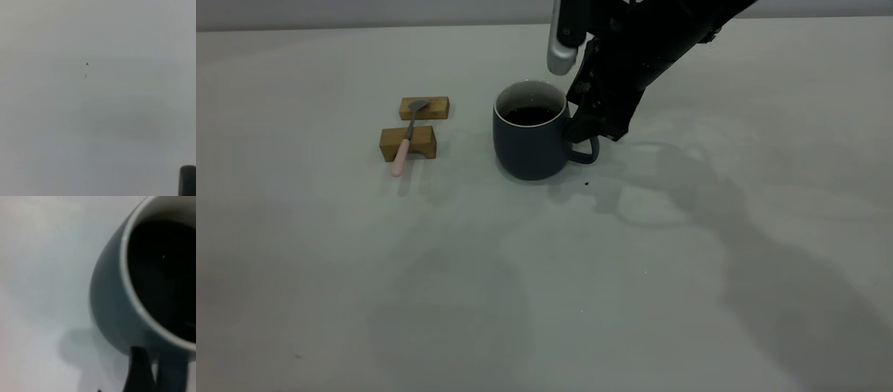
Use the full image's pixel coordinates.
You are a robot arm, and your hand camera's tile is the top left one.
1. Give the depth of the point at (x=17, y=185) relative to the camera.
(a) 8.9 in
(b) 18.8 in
b
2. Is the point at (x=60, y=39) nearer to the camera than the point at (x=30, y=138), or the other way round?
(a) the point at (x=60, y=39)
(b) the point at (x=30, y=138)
b
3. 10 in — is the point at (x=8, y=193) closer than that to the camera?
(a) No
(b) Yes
a
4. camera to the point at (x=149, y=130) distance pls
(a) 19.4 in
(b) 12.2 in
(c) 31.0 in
a
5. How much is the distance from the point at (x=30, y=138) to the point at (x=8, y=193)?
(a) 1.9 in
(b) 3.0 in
b
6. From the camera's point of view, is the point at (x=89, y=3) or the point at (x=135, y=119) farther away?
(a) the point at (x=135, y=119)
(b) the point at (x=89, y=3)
b
